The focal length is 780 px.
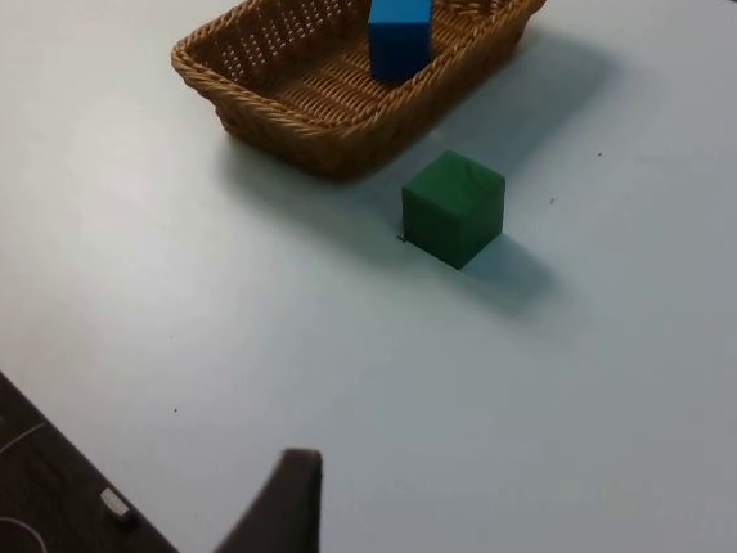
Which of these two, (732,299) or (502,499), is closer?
(502,499)

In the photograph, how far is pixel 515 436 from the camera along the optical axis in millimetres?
444

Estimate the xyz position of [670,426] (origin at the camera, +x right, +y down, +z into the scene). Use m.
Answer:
(0.169, 0.084, 0.444)

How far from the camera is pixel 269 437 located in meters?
0.452

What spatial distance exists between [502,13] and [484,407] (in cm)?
33.0

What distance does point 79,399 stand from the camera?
1.567ft

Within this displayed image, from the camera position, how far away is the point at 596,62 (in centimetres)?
69.0

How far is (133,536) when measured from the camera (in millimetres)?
1258

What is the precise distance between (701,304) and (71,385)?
398mm

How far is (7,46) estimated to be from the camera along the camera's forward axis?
0.765 m

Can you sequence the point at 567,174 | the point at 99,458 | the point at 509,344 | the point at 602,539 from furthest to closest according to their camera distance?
1. the point at 567,174
2. the point at 509,344
3. the point at 99,458
4. the point at 602,539

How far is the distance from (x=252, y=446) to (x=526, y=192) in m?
0.278

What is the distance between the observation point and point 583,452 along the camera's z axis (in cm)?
43.5

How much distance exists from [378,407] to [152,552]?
0.924 m

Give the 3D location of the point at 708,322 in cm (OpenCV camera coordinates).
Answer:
(21.0, 2.8, 49.3)

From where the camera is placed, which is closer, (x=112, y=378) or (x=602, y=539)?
(x=602, y=539)

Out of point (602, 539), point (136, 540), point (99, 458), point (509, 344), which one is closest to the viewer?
point (602, 539)

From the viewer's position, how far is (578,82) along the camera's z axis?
67.1 cm

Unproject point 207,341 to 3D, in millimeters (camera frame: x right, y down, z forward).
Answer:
(-104, 42, 504)

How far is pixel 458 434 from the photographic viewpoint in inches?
17.60

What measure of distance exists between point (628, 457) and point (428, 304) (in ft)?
0.505

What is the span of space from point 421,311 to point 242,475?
0.512ft
